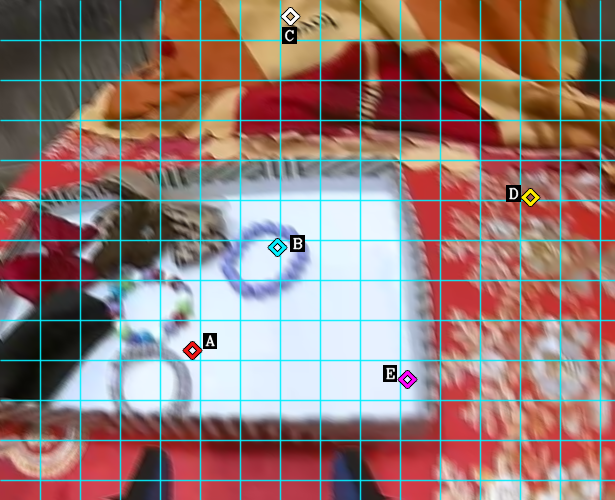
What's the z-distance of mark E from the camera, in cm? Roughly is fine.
27
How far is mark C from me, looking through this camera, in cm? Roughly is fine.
51
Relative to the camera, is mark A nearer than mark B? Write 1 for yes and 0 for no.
1
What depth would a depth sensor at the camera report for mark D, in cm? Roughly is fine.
39
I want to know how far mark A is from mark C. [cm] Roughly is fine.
42
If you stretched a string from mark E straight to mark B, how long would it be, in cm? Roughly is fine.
15
